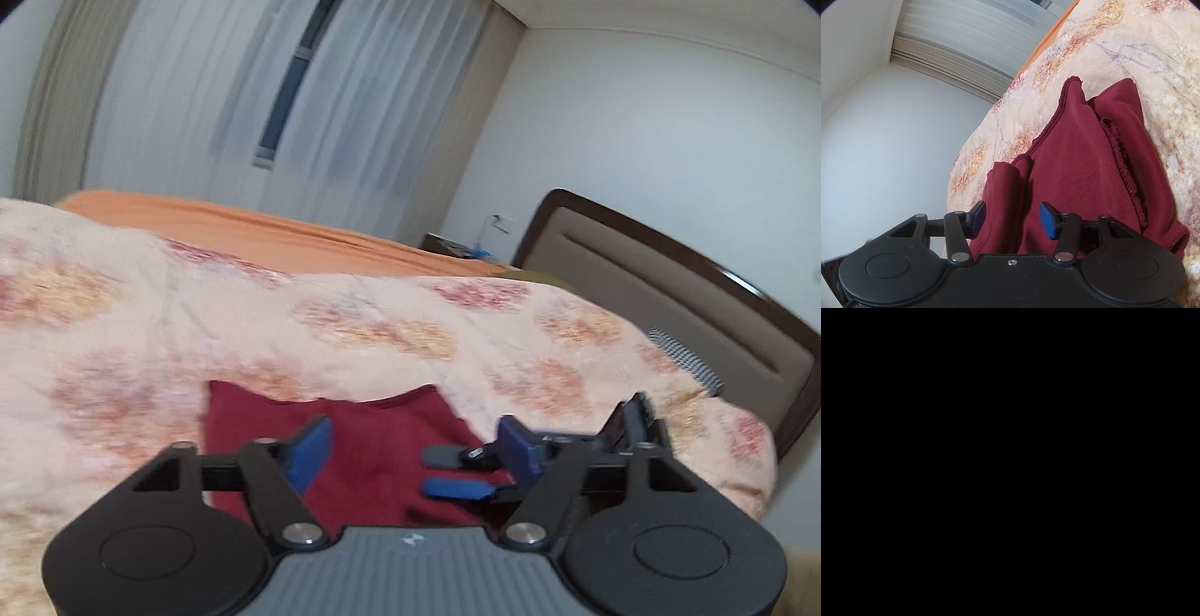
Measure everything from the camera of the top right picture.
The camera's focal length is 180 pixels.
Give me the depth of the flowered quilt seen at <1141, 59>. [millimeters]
approx. 117 millimeters
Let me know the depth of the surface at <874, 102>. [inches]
approx. 63.5 inches
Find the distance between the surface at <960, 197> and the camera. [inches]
approx. 22.8 inches
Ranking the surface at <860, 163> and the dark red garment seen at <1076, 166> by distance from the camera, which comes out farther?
the surface at <860, 163>
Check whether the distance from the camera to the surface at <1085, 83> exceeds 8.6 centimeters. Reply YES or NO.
YES
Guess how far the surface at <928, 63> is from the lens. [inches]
approx. 84.5 inches
